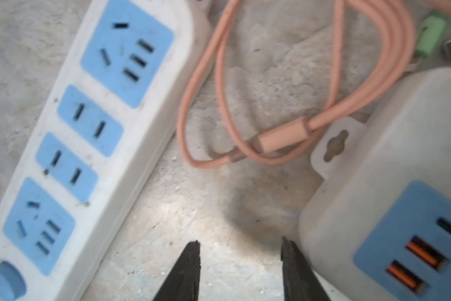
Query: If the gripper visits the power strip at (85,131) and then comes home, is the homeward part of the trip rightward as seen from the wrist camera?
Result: yes
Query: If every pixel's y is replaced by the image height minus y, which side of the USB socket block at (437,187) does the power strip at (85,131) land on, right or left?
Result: left
